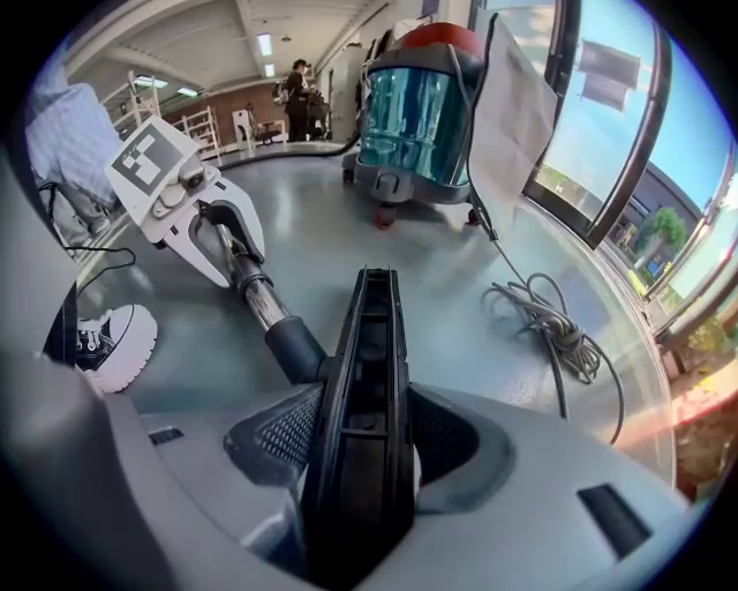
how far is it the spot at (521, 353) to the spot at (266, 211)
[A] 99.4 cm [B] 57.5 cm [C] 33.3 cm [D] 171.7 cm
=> B
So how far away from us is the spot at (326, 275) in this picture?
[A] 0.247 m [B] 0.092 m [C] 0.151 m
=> A
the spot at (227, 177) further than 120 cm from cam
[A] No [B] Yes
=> A
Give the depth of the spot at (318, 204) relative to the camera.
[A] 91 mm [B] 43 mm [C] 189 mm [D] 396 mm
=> D
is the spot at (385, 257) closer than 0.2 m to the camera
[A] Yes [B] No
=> B
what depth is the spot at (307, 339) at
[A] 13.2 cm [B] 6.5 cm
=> A
